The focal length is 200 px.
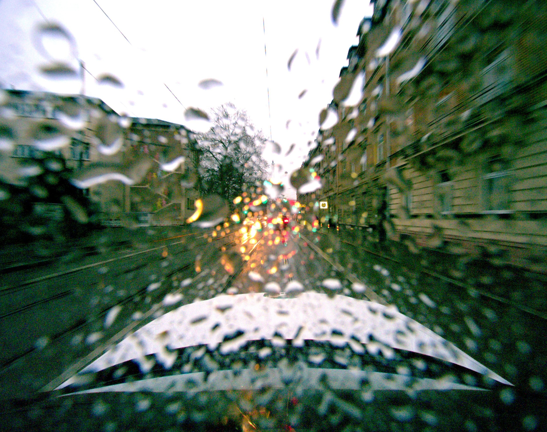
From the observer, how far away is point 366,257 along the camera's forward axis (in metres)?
7.61

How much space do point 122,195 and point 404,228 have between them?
28127 millimetres

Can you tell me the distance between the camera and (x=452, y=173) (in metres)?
8.11

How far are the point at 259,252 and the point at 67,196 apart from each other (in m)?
13.7

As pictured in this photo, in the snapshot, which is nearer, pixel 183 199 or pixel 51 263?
pixel 51 263

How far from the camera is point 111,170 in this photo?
25.0 metres

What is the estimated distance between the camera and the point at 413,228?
10.6 meters

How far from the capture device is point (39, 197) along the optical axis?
12.4m

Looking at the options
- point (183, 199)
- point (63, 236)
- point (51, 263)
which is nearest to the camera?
point (51, 263)

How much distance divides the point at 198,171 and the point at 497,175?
75.1 ft

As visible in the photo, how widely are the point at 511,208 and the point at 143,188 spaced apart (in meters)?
33.6

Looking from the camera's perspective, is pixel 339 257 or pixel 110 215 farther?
pixel 110 215

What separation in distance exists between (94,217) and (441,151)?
29.8 m

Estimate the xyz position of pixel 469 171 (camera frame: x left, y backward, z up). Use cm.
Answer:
(-698, -746, 157)

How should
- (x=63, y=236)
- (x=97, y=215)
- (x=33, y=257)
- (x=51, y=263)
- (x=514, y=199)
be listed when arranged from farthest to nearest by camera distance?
(x=97, y=215), (x=63, y=236), (x=33, y=257), (x=51, y=263), (x=514, y=199)

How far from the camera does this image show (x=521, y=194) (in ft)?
19.2

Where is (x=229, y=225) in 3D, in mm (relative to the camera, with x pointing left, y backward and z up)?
(7768, -32992, -1727)

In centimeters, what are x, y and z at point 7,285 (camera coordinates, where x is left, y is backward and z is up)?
(593, -449, -154)

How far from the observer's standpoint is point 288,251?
887cm

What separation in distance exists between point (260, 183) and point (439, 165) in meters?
29.3

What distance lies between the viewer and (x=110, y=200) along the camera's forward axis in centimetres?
2311

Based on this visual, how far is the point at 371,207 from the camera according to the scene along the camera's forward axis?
50.5ft

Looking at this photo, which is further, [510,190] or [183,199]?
[183,199]
